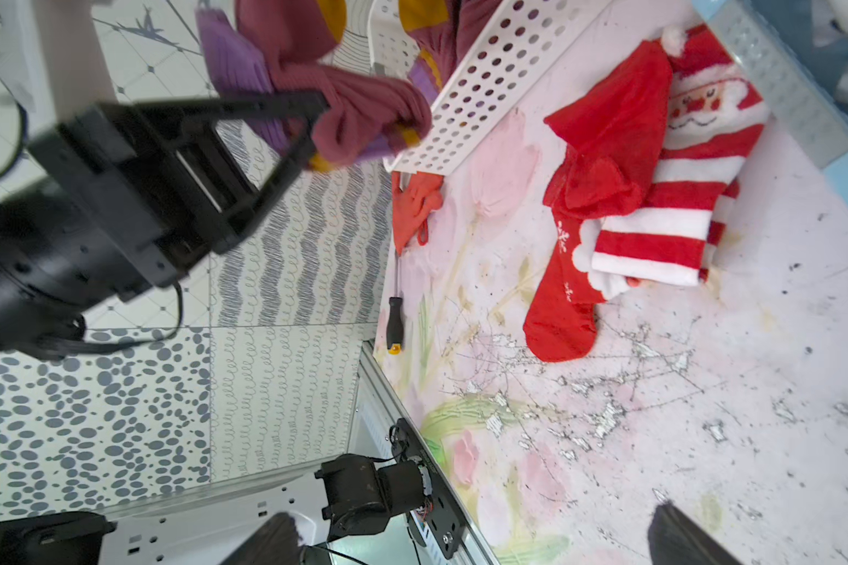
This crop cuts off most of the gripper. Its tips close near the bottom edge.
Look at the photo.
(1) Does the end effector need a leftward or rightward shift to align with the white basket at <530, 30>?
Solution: Right.
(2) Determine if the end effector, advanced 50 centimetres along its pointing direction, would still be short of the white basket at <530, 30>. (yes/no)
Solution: No.
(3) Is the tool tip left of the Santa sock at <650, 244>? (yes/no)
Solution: Yes.
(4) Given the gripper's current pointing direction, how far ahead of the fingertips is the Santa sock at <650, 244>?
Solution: Approx. 16.7 centimetres.
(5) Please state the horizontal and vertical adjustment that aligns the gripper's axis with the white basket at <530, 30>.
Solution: Right by 4.6 centimetres, then up by 15.0 centimetres.
